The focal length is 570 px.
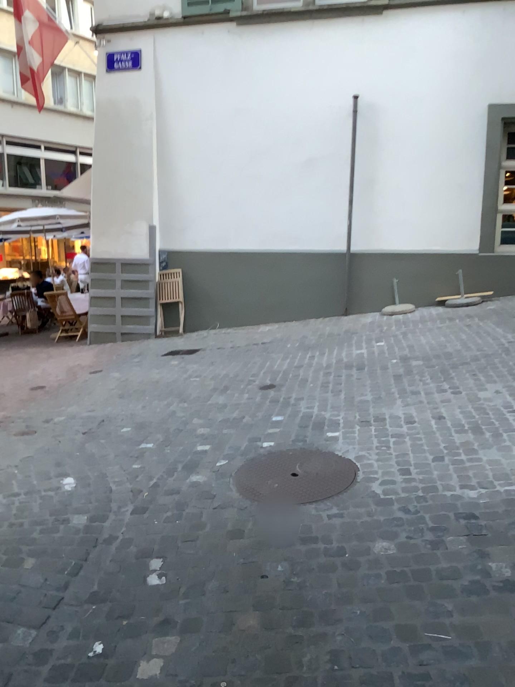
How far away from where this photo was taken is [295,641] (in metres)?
1.91

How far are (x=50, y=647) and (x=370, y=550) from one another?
1270 mm

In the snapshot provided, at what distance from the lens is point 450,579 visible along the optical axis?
7.05ft

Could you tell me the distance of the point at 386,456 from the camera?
3.29 meters

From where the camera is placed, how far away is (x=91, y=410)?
481 cm

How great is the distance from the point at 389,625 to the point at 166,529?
1176 millimetres

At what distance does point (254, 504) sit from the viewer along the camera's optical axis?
289 centimetres

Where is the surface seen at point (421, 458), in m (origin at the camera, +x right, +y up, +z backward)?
(0.92, -0.69, -3.19)

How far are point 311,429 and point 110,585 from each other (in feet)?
6.13

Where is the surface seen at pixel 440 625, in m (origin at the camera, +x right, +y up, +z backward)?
(0.62, -0.97, -1.92)

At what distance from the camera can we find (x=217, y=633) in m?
1.99

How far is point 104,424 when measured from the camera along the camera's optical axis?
14.4ft

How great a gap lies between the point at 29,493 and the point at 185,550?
1.09m

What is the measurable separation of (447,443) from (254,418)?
143 cm

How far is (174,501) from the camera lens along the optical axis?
2992 millimetres

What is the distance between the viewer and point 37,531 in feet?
8.86

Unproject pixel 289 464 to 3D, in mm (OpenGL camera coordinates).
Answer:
(195, -751, -3346)

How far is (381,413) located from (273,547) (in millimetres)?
1754
